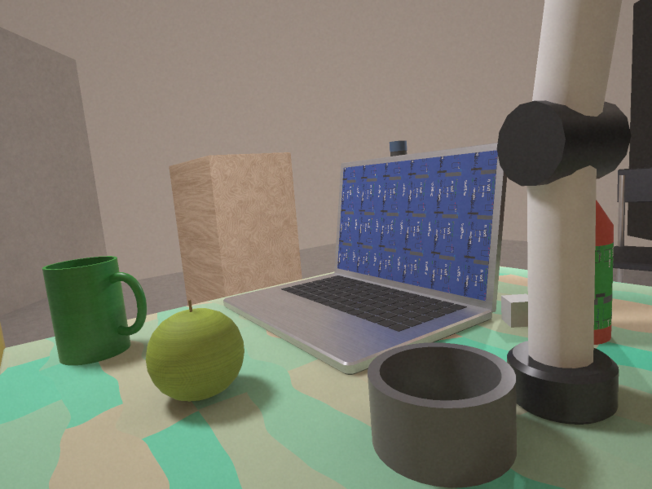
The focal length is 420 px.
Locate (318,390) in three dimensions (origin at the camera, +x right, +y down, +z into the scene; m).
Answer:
(-0.007, 0.124, 0.358)

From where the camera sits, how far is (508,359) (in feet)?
1.046

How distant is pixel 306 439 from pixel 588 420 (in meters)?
0.188

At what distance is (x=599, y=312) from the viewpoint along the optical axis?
398 millimetres

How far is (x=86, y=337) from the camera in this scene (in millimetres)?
453

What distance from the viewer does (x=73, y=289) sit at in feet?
1.456

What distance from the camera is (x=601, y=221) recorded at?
39.0 cm

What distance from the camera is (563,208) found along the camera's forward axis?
274 mm

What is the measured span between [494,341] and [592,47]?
11.05 inches

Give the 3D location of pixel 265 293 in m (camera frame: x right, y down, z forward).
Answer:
(-0.092, 0.075, 0.643)

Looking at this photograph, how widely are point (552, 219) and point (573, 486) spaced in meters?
0.157

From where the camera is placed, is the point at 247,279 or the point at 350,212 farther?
the point at 247,279

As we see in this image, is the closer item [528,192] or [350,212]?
[528,192]

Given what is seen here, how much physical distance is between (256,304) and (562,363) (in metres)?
0.396

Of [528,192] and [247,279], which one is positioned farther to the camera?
[247,279]

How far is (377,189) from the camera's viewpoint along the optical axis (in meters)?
0.656

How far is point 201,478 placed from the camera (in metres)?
0.261
